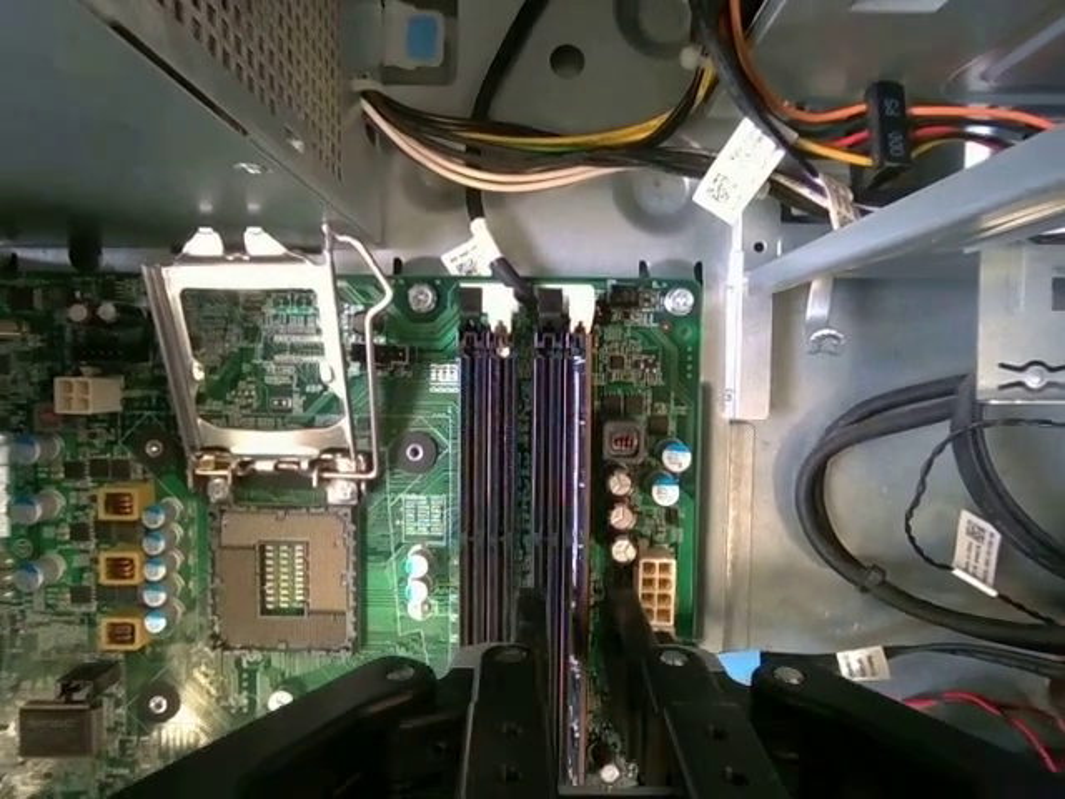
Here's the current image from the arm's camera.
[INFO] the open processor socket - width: 1.5 in
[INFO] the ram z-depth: 6.8 in
